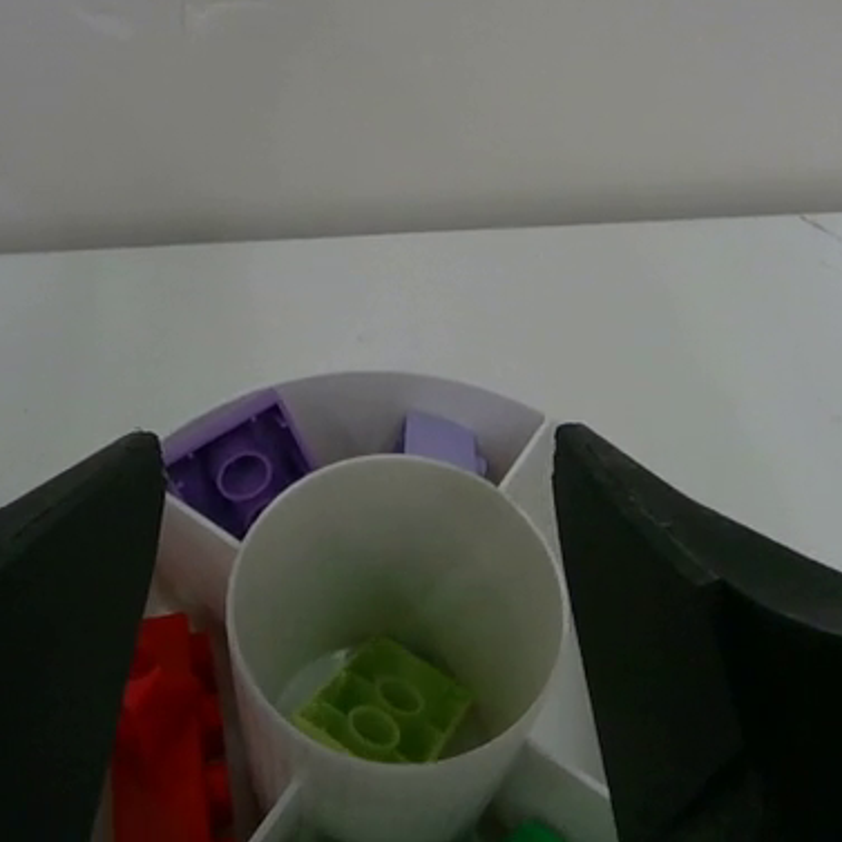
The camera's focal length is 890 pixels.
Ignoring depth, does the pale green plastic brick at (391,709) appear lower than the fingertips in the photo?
Yes.
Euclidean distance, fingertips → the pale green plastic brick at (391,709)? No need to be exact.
I estimate 8 centimeters.
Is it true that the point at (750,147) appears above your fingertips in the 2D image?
Yes.
